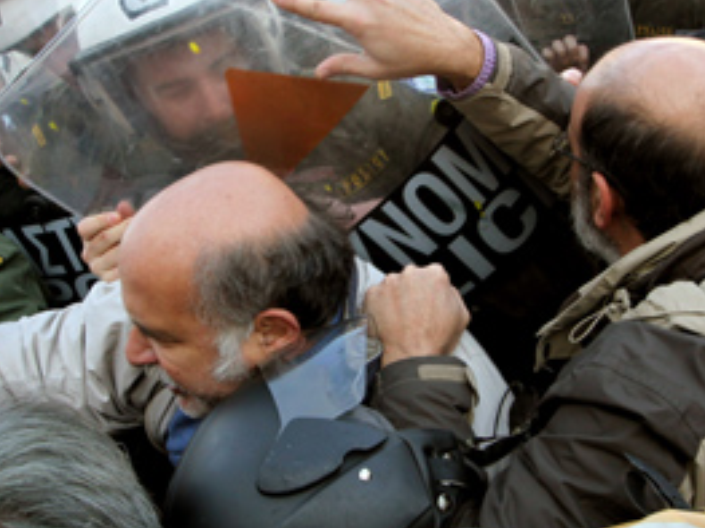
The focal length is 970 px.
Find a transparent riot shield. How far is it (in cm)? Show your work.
Pixel: (261, 84)
Opposite edges: (79, 9), (566, 229)
Size in the image = √((566 - 79)² + (229 - 9)²) = 534 px
True size ≈ 66.6 cm
Depth = focal length · true size / size in the image = 970 · 66.6 / 534 = 121.0 cm
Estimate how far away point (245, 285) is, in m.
1.05
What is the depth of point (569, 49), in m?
1.70
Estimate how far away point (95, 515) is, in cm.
87.6
